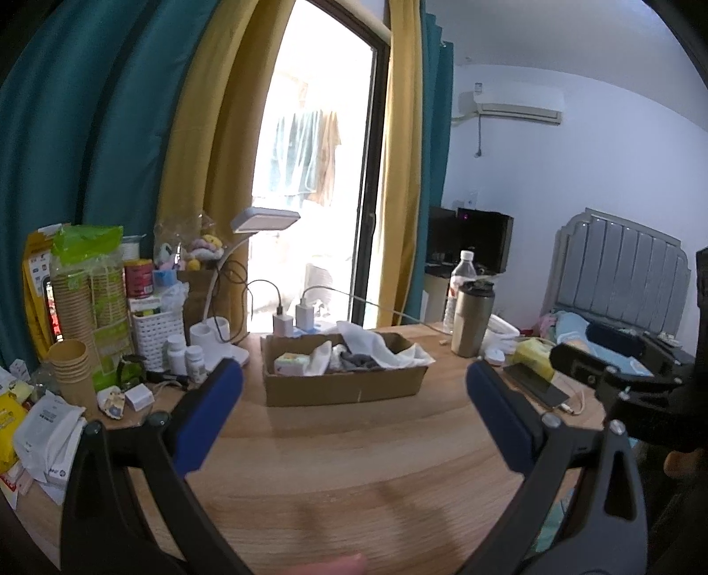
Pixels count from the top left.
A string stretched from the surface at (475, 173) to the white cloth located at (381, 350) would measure 2177 mm.
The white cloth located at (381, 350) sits 476 mm from the camera.
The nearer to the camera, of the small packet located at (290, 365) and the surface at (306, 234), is the small packet located at (290, 365).
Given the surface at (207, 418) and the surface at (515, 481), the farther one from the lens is the surface at (515, 481).
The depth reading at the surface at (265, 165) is 1737 mm.
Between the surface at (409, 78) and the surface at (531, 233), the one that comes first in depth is the surface at (409, 78).
